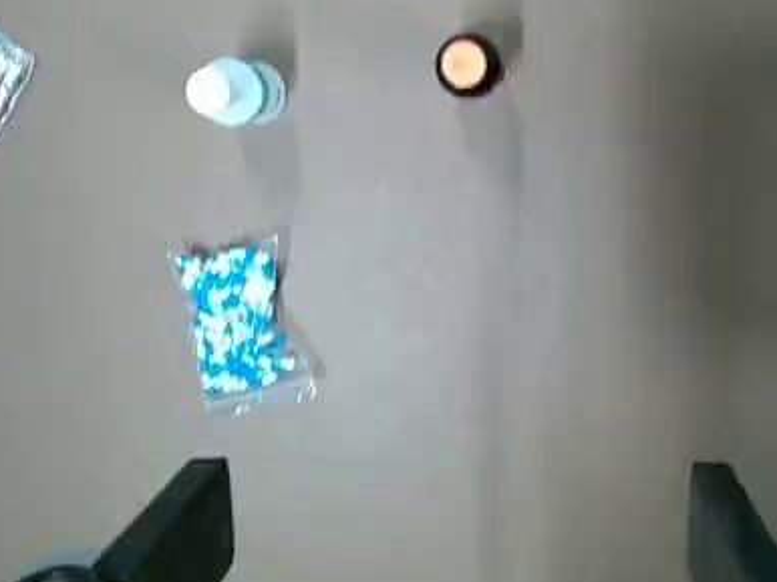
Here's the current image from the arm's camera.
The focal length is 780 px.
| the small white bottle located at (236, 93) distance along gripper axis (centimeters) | 38.2 |
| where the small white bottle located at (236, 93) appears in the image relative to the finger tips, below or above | above |
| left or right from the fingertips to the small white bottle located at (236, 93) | left |
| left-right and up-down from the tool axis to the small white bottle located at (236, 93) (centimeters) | left by 18.1, up by 8.9 |
